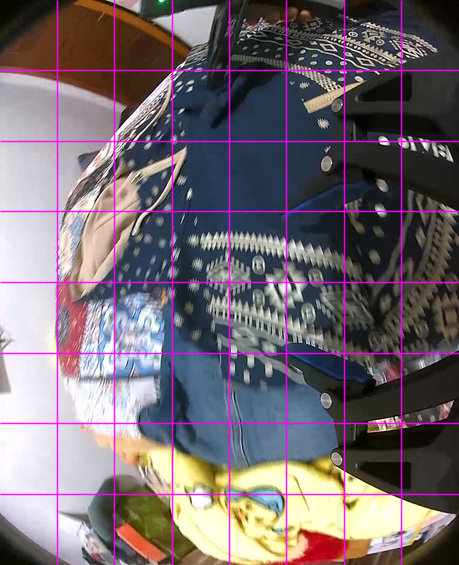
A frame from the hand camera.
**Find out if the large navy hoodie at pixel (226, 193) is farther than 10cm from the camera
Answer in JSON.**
{"estimate": true}

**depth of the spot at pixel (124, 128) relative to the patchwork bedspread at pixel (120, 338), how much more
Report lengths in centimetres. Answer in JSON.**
{"estimate_cm": 9.9}

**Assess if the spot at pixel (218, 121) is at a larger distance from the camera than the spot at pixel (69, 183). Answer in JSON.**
{"estimate": false}

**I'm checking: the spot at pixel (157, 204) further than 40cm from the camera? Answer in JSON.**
{"estimate": false}

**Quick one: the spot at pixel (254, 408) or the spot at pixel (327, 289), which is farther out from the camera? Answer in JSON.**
{"estimate": "spot at pixel (254, 408)"}

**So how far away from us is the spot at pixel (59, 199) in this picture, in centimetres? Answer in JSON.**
{"estimate_cm": 99.3}

